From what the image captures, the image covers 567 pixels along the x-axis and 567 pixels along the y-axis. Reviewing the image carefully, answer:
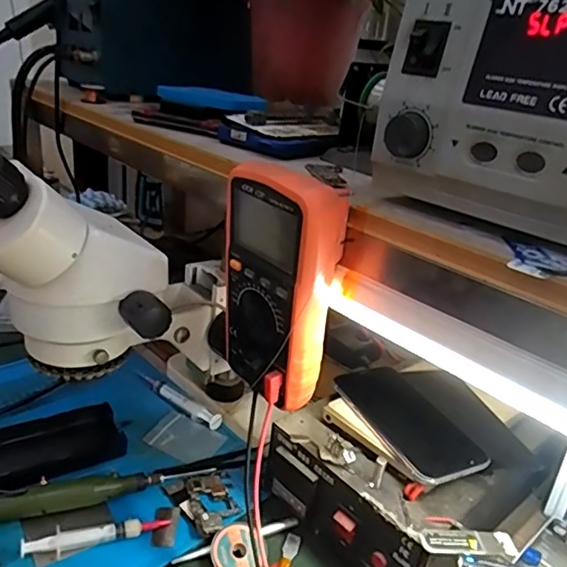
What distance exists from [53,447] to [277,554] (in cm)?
24.2

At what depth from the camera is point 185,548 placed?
449mm

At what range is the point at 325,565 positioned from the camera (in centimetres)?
44.9

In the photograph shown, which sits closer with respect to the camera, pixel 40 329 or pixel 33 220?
pixel 33 220

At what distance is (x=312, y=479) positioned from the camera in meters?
0.449

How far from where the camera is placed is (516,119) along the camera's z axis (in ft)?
0.963

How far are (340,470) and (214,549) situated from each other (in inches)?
4.82

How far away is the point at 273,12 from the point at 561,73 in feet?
1.472

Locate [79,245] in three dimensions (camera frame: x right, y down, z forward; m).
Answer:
(-0.149, -0.028, 0.393)

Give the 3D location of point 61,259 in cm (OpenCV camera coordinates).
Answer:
(-15.9, -1.7, 38.6)

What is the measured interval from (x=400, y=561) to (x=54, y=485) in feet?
0.960

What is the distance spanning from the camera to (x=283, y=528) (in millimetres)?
477

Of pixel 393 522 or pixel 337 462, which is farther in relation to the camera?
pixel 337 462

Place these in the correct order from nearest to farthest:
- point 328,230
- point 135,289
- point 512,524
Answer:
point 328,230, point 135,289, point 512,524

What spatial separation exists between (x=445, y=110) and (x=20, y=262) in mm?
297

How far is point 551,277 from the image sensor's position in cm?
27.9

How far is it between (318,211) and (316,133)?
0.199 meters

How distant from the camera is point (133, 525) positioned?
45.3cm

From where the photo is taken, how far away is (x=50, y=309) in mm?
414

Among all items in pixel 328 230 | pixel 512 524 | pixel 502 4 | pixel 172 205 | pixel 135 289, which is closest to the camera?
pixel 502 4

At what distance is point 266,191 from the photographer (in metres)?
0.364

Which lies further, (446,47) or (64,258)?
(64,258)

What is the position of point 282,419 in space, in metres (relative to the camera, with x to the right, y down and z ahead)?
(-0.001, 0.123, 0.487)
